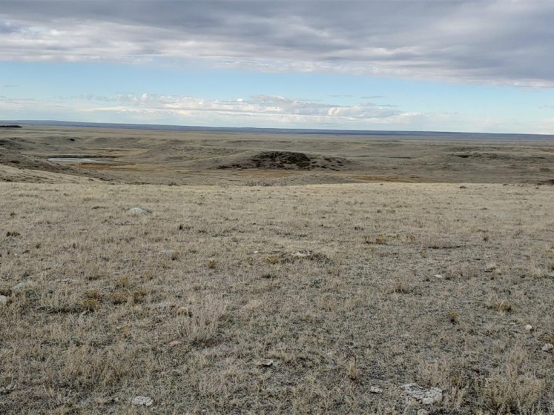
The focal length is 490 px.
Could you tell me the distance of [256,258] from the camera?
11556mm

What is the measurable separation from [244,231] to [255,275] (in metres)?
5.08

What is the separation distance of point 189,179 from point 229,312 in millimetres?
46557

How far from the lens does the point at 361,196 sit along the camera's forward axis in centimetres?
2848

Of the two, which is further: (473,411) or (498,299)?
(498,299)

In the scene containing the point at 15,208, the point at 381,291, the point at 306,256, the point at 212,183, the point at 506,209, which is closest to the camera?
the point at 381,291

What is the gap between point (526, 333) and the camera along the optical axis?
7.49 m

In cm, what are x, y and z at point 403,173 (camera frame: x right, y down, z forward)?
(1905, -521, 7435)

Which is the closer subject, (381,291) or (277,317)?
(277,317)

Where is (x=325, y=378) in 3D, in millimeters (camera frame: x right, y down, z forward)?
(577, 2049, 5874)

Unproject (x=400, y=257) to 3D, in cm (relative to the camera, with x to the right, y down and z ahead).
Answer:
(307, 125, 1227)

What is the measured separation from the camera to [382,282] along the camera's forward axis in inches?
392

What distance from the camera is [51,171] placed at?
4861 cm

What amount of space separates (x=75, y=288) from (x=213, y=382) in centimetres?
430

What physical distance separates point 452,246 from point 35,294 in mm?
10624

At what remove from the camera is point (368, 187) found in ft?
121

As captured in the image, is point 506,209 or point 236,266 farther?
point 506,209

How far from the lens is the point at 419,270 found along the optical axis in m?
11.1

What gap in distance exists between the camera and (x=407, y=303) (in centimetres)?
868

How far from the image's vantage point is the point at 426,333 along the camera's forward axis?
7.31 meters

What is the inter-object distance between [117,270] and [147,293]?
6.09 feet

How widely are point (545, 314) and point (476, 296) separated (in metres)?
1.21

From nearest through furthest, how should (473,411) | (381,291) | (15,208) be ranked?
(473,411), (381,291), (15,208)
